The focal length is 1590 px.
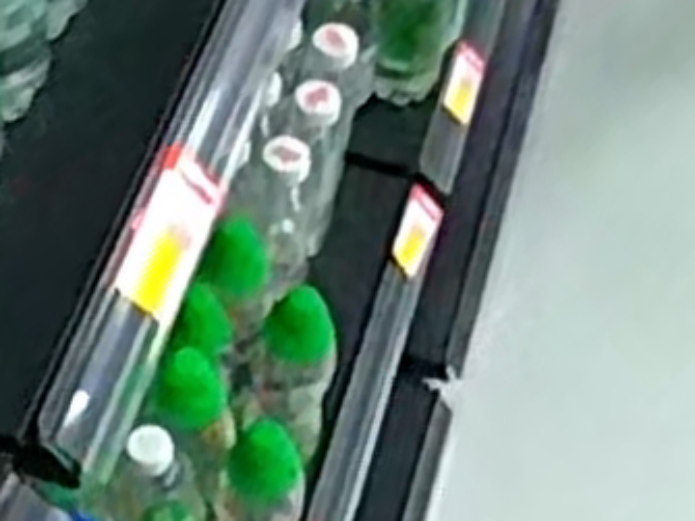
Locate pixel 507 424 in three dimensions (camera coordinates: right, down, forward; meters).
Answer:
(0.196, 0.204, 2.017)

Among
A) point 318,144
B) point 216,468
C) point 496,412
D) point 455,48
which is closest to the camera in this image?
point 216,468

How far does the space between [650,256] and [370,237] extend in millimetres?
716

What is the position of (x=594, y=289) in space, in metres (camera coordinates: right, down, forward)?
(0.306, 0.036, 2.048)

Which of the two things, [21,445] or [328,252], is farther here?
[328,252]

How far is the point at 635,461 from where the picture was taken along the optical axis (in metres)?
2.065

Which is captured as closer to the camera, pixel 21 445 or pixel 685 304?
pixel 21 445

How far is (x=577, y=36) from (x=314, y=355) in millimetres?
1001

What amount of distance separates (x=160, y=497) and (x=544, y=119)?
1087 millimetres

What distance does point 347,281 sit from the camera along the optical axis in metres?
1.402

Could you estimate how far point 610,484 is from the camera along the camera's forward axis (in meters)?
2.063

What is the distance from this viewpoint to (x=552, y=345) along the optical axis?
6.738 feet

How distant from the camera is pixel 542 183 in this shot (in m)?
2.025

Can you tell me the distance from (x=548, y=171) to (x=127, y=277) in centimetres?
134.2

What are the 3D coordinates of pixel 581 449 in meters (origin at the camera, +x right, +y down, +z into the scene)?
(0.293, 0.239, 2.060)

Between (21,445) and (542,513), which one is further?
(542,513)

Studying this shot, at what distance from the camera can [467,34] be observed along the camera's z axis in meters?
1.596

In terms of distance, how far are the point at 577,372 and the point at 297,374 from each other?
92.6cm

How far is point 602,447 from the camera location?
2.070 meters

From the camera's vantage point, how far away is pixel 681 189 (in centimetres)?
202.7

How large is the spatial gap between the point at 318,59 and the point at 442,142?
234 mm

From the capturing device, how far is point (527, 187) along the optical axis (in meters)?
2.030

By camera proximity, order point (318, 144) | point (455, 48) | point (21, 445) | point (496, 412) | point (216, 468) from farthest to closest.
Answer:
point (496, 412), point (455, 48), point (318, 144), point (216, 468), point (21, 445)
